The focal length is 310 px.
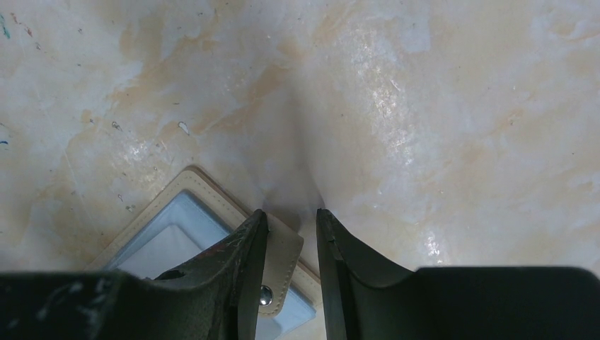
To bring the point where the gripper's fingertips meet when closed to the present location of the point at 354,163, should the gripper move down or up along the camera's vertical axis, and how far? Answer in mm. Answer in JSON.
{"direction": "up", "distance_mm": 24}

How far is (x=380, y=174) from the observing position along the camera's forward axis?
0.475 ft

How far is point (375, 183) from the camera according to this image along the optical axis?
5.76 inches

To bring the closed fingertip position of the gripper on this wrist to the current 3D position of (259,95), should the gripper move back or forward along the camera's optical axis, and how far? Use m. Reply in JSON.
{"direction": "back", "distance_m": 0.018}

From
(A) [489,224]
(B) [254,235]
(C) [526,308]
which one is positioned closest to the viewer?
(C) [526,308]

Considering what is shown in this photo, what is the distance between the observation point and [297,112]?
0.439ft

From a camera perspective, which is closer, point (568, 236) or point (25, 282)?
point (25, 282)

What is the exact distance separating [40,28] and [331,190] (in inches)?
5.46

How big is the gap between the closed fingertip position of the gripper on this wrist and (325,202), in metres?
0.017

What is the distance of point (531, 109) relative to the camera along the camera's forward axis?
0.134 meters

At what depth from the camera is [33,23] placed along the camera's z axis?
4.73 inches

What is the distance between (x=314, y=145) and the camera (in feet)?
0.457

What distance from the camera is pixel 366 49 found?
0.409ft

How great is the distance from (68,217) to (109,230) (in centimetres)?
2.1

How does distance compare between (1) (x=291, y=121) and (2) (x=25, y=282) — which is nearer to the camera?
(2) (x=25, y=282)

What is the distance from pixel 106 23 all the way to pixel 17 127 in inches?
2.55

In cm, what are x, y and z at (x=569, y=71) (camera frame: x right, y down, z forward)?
(11.4, -4.3, 12.8)

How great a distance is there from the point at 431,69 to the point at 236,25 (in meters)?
0.082

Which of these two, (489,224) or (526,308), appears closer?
(526,308)

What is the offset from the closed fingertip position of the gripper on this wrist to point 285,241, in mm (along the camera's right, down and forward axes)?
(-3, 14, 3)

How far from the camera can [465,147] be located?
140 millimetres

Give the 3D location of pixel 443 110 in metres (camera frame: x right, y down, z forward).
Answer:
(0.063, -0.027, 0.134)

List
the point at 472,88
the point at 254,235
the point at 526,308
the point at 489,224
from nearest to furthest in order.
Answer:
the point at 526,308 < the point at 254,235 < the point at 472,88 < the point at 489,224

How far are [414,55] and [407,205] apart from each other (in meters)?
0.069

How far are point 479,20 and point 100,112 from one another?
0.164 meters

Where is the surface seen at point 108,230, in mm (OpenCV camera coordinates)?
(-98, 30, 155)

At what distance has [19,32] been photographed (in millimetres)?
121
